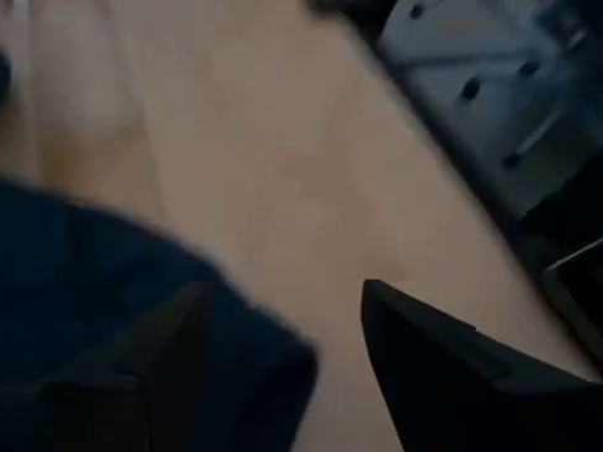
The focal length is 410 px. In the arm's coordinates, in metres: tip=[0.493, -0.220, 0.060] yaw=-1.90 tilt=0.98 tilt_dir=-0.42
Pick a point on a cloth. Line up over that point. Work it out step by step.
Cloth: at (268, 378)
Going straight down, the gripper lands at: (270, 354)
Offset right in the picture ≈ -0.001 m
Offset up in the picture ≈ -0.007 m
Picture right, in the arm's axes = (cos(yaw), sin(yaw)) = (cos(-1.90), sin(-1.90)) = (-0.323, -0.946)
Picture up, in the arm's axes = (-sin(yaw), cos(yaw)) = (0.946, -0.323)
Move = offset right × picture right + offset up × picture up = -0.001 × (-0.323, -0.946) + (-0.007) × (0.946, -0.323) = (-0.006, 0.003) m
Target = tip + move = (0.493, -0.220) + (-0.006, 0.003) = (0.487, -0.217) m
Distance to move = √((-0.006)² + 0.003²) = 0.007 m
Lined up to begin with (within 0.02 m)? 0.007 < 0.02, so yes
